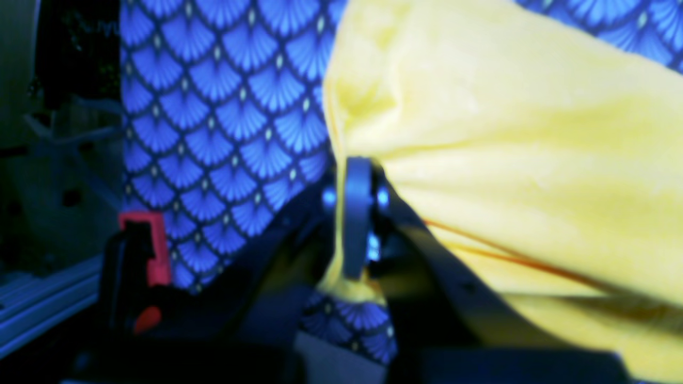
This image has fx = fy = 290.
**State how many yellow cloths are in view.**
one

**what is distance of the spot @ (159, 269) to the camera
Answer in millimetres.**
214 mm

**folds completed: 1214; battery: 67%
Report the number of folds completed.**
1214 folds

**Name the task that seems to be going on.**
handling or folding a yellow cloth

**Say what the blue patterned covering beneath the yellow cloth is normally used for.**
covering a surface

